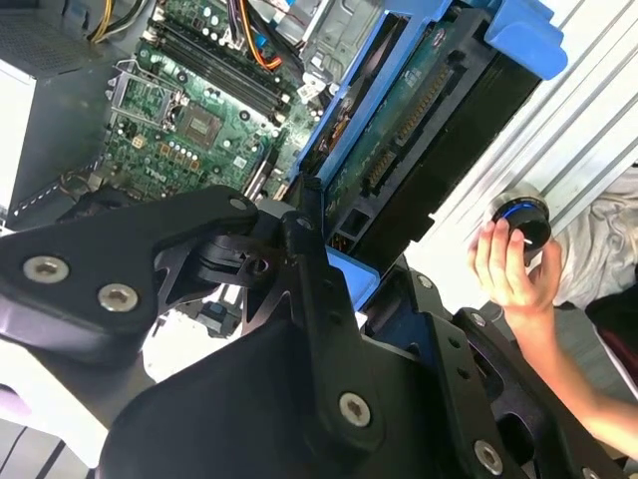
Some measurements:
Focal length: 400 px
Prompt: the depth at point (x=151, y=252), in centimetres?
Response: 7.9 centimeters

Prompt: What's the as-the-crow-flies distance from point (x=292, y=454) to point (x=175, y=297), in centimetres?
Response: 5.2 centimeters

Prompt: Find which of point (x=534, y=389) and point (x=414, y=254) lies farther from the camera.
Response: point (x=414, y=254)

Prompt: Looking at this photo, what's the depth of point (x=248, y=249), in centimetres?
Response: 10.6 centimeters

Prompt: What depth does the camera see point (x=292, y=454) at, in centimetres?
Response: 6.0 centimeters

Prompt: How far is point (x=504, y=223) from me, looking through this camera, in centimetres?
Response: 45.3 centimeters

Prompt: What's the camera's distance to point (x=175, y=297), in centimetres?
Response: 9.8 centimeters

